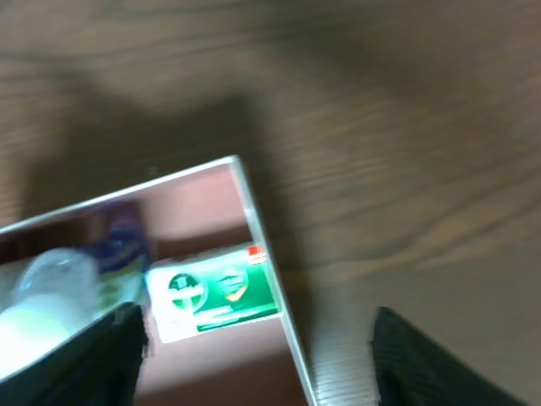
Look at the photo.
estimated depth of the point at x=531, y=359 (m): 0.291
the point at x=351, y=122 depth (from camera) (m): 0.280
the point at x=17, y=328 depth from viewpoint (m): 0.145
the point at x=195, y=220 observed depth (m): 0.278
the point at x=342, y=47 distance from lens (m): 0.277
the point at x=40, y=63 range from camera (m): 0.271
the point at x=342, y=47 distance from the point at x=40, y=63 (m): 0.232
